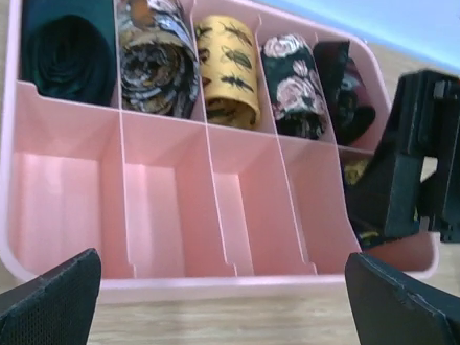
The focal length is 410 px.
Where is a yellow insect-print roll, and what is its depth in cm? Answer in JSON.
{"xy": [227, 44], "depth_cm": 31.3}
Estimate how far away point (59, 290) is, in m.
0.115
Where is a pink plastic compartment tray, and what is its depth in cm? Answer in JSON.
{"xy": [191, 207], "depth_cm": 30.7}
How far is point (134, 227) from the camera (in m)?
0.307
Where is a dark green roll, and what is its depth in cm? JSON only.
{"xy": [69, 42], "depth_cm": 28.0}
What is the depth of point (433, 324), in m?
0.090
